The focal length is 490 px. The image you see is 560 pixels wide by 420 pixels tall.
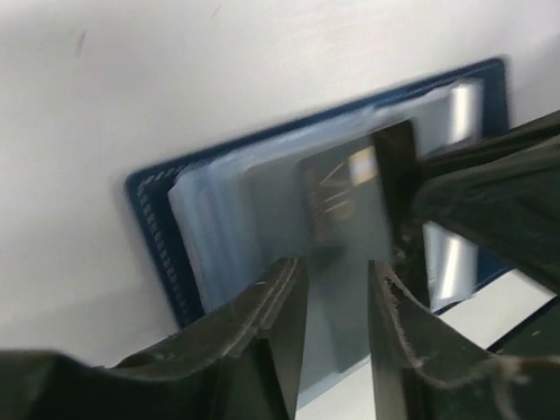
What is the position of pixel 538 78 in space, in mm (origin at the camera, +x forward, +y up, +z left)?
(209, 61, -118)

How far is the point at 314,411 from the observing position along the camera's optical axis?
0.204 meters

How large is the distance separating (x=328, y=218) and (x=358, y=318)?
43 mm

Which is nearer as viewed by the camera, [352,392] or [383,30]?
[383,30]

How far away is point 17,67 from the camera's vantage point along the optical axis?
124mm

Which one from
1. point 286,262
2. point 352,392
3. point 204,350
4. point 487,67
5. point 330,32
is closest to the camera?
point 204,350

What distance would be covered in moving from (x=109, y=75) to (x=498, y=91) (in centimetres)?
15.2

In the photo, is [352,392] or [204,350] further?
[352,392]

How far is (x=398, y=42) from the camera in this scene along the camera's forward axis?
170 mm

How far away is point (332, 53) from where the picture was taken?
159 millimetres

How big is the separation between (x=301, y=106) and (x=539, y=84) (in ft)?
0.414

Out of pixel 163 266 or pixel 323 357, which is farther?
pixel 323 357

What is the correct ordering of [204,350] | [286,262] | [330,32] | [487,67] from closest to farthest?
[204,350] < [286,262] < [330,32] < [487,67]

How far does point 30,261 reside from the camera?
137 millimetres

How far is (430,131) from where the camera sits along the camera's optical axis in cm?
18.2

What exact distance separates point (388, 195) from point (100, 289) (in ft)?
0.322

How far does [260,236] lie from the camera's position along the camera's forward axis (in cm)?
15.5

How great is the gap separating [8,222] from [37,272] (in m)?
0.015

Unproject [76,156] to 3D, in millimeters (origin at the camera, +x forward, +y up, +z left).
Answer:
(135, 14, 52)

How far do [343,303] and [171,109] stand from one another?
0.088 m

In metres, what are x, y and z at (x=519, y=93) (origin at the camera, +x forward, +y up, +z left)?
(0.206, 0.053, -0.107)

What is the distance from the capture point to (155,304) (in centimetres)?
15.6

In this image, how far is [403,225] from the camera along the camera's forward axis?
18.0 centimetres
